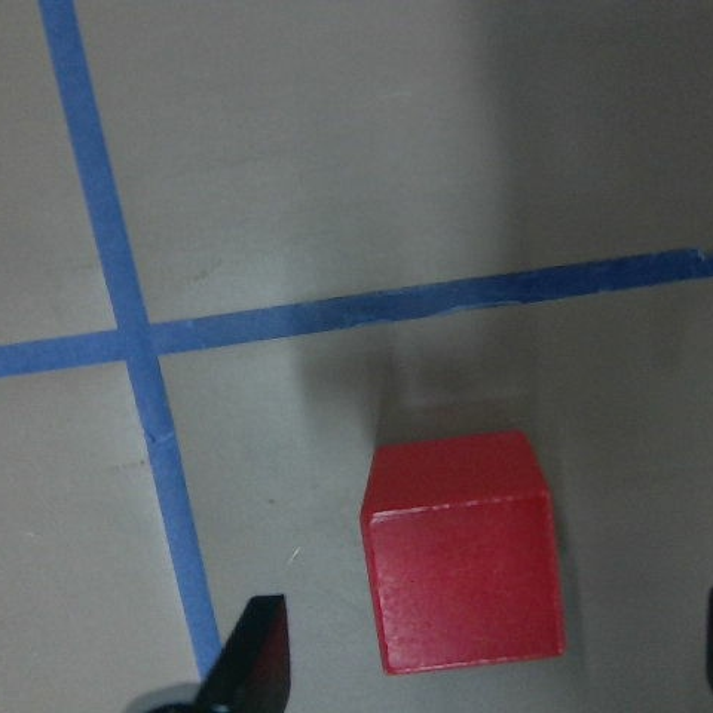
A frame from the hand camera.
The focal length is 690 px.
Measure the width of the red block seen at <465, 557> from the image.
Around 5.0 centimetres across.
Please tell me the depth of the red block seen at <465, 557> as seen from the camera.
Somewhere near 17.8 centimetres.
